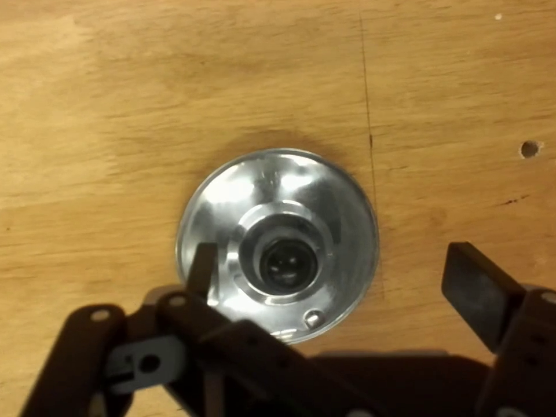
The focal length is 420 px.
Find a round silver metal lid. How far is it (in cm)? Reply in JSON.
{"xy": [281, 209], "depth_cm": 18.3}
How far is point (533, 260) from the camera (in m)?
0.214
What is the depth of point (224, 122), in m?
0.188
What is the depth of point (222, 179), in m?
0.184
